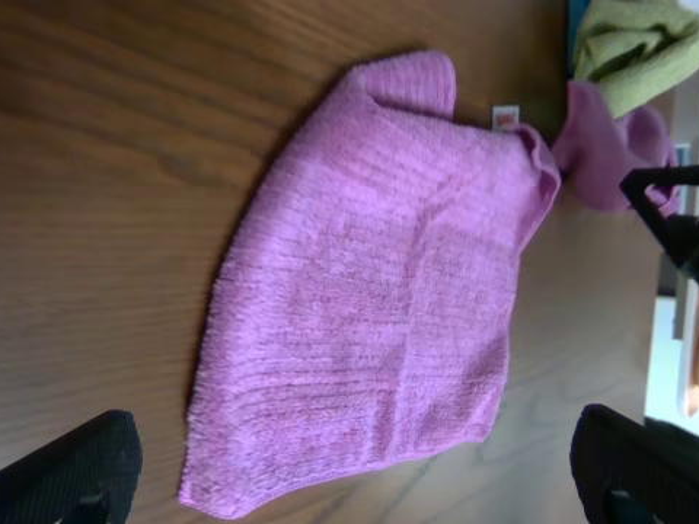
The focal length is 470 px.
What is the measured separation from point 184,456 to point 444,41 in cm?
29.8

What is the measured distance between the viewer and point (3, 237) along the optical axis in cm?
15.8

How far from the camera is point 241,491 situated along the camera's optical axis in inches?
8.78

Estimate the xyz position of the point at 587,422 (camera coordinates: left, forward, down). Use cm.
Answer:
(-4.3, 8.5, 2.9)

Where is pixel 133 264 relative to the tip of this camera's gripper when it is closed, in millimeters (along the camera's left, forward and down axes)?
(86, 94, -33)

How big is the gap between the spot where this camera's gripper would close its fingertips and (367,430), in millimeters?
210

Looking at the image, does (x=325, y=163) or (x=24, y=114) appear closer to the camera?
(x=24, y=114)

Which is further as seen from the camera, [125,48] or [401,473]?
[401,473]

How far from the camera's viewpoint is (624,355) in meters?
0.712

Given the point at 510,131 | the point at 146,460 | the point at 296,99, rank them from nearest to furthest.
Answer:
1. the point at 146,460
2. the point at 296,99
3. the point at 510,131

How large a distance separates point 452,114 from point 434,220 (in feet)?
0.265

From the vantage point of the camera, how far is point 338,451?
0.278 m

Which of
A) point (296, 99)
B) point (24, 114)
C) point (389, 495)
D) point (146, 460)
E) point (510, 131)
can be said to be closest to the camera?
point (24, 114)

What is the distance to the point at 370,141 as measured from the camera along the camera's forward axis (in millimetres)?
255

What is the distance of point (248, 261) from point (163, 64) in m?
0.089

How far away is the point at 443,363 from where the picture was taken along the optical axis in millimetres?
348

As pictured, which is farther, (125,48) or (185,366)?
(185,366)

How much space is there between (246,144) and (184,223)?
4.8 cm

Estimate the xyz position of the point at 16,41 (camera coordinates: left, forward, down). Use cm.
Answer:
(11.1, 15.5, -7.3)

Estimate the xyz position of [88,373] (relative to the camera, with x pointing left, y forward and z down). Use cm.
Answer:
(10.1, 18.1, 4.3)

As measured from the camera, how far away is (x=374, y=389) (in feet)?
0.975

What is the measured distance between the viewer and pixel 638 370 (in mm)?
778

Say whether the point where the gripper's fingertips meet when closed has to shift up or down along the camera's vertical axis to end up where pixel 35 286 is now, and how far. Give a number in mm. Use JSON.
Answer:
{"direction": "up", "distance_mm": 25}

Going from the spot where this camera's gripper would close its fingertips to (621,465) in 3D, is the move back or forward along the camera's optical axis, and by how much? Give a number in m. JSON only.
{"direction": "back", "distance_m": 0.022}

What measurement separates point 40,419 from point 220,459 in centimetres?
7.8

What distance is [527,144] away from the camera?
36.2 cm

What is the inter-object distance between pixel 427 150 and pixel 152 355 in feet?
0.619
